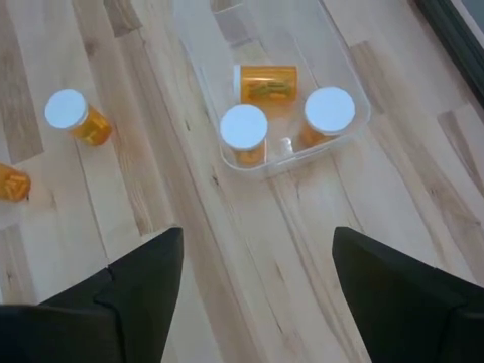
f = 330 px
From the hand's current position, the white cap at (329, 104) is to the right.
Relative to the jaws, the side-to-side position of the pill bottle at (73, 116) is 17.2 cm left.
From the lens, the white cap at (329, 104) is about 30.2 cm away.
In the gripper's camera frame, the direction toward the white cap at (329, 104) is up.
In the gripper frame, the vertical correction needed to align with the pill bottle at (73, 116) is 0.2 cm up.
